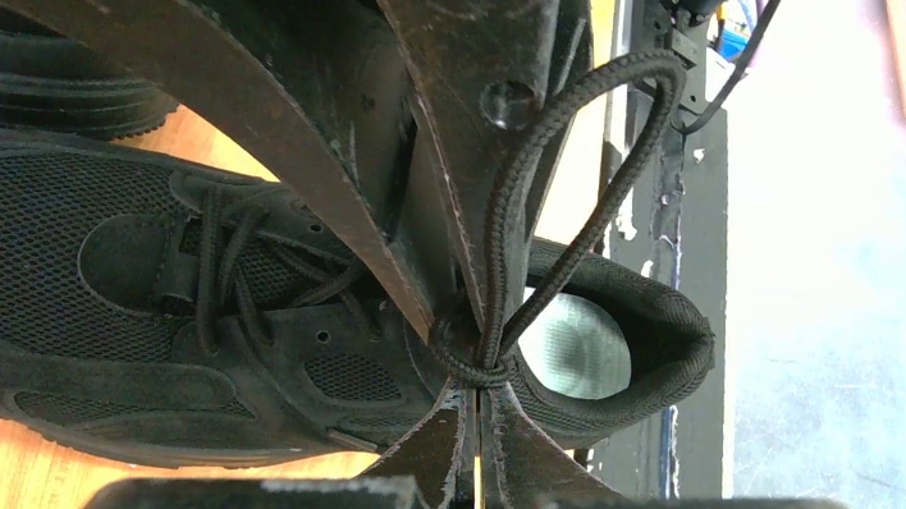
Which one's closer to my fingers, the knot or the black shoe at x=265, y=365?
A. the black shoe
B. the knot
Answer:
B
